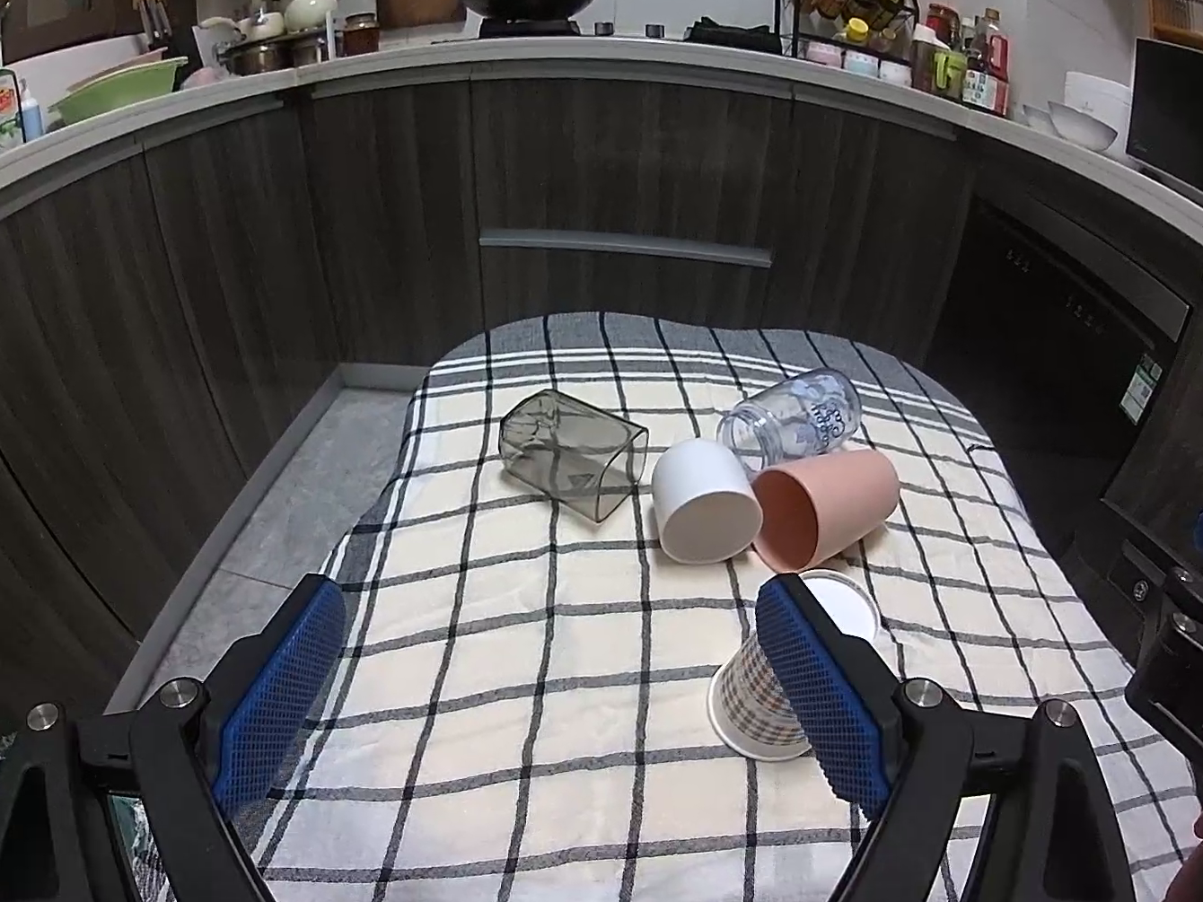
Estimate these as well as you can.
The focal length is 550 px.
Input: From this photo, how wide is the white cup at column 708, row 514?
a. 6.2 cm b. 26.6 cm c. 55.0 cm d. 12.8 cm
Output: a. 6.2 cm
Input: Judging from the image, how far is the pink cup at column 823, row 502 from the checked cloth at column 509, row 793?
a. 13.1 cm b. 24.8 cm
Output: b. 24.8 cm
